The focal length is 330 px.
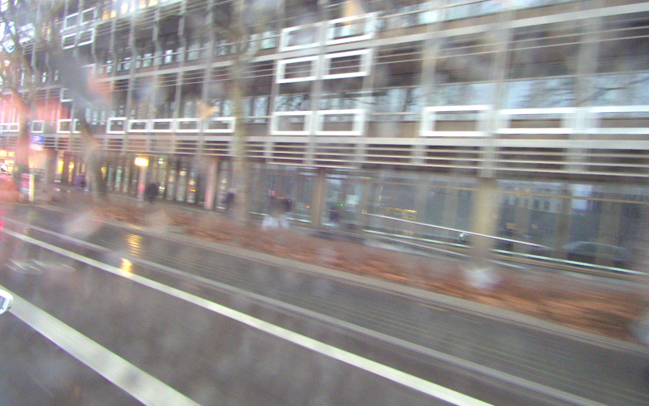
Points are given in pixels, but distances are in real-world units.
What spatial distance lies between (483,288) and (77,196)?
1996 cm

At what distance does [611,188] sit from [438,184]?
6.15 m

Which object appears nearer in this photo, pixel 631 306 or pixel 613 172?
pixel 631 306

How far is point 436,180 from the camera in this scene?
14399mm

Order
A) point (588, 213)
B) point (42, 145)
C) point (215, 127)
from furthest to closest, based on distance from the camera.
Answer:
point (588, 213) → point (215, 127) → point (42, 145)

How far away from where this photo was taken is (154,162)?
2438 centimetres

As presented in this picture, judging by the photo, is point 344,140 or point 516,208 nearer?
point 516,208

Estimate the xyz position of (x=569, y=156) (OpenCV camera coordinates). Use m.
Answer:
(8.36, -1.82, 11.46)

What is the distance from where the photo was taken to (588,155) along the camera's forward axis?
1036 centimetres

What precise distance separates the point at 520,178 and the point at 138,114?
26142mm

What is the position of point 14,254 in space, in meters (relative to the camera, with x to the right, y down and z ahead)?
(-13.40, 1.74, 14.35)

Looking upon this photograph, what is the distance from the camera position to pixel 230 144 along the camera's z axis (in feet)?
59.5

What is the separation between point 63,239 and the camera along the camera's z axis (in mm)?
8498

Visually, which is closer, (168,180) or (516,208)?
(516,208)

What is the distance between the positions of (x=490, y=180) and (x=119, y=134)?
23.5 metres

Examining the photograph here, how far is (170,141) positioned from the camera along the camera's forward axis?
72.4 ft

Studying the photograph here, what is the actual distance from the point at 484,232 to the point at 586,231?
45.5ft

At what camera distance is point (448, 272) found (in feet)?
23.0

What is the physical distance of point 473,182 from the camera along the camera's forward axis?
13.7 metres

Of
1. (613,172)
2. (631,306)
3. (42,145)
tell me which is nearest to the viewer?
(631,306)

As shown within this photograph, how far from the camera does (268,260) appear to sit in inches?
323

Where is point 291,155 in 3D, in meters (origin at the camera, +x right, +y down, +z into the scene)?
(-1.80, -2.82, 17.24)

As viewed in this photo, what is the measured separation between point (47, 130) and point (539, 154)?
20066 millimetres
